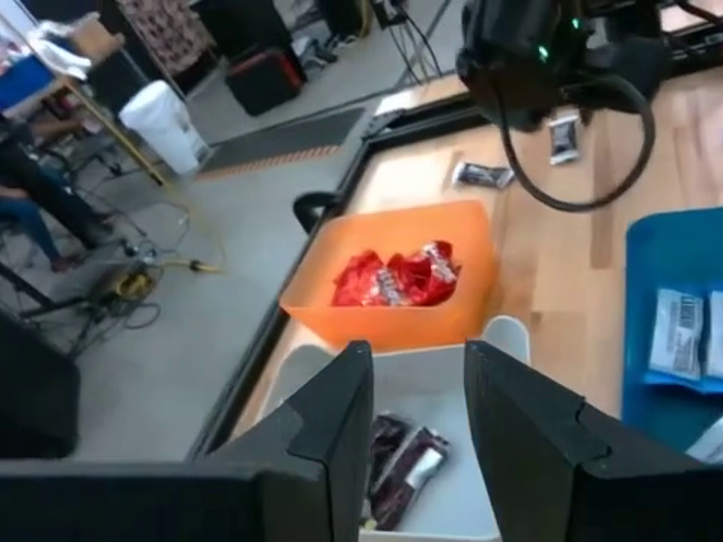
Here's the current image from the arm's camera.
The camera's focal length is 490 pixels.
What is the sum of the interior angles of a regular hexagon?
The interior angles of a regular hexagon add up to 720 degrees.
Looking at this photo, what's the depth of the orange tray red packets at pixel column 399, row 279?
0.46 metres
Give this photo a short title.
Robot gripper above a sorting table
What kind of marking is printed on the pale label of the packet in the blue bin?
The label has a barcode made of dark lines.
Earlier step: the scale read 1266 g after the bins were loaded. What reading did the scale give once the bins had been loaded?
1266 g
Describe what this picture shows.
A black two-fingered gripper points at a wooden table holding bins of wrapped items, with a cluttered workshop floor beyond.
